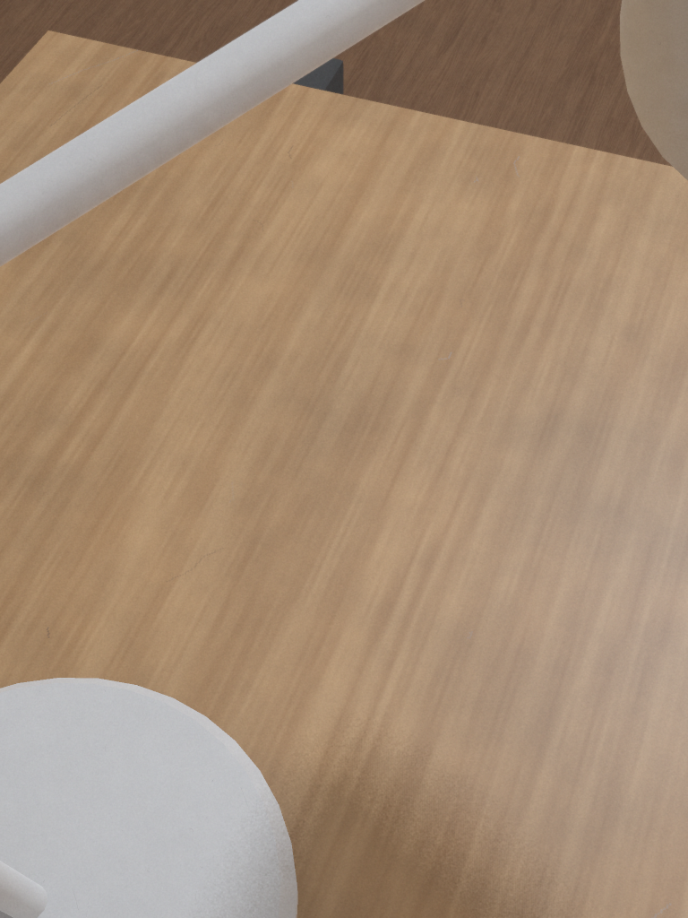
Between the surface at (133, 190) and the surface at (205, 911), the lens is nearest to the surface at (205, 911).
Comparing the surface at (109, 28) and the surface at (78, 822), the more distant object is the surface at (109, 28).
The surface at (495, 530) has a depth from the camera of 525 mm.
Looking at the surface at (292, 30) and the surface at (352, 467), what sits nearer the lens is the surface at (292, 30).
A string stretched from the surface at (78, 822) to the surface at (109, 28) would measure 1856 mm.
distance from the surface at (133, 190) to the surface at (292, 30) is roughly 429 mm
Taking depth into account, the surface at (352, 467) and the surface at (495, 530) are 64 mm apart.
